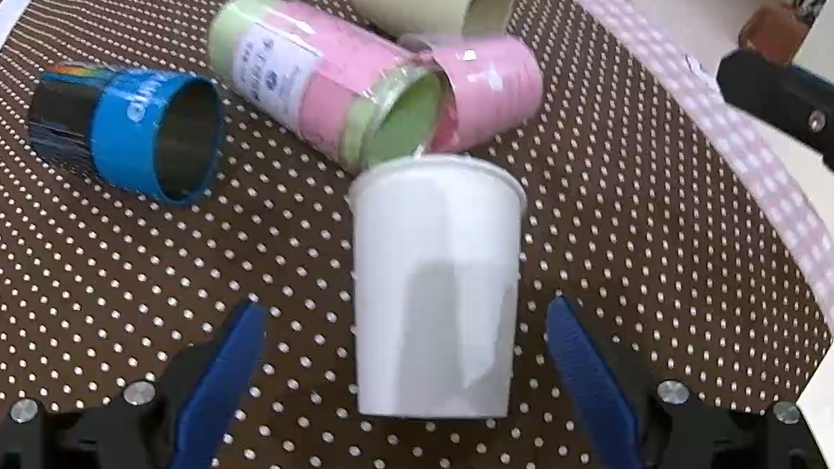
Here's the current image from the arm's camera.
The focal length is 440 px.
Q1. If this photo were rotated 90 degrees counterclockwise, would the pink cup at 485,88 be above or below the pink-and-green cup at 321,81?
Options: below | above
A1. above

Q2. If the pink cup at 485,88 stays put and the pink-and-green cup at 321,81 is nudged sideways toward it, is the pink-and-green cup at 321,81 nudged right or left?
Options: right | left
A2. right

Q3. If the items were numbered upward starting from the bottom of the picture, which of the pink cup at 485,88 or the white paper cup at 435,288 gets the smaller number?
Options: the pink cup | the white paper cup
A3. the white paper cup

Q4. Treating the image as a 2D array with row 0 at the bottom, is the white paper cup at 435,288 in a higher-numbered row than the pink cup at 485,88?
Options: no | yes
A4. no

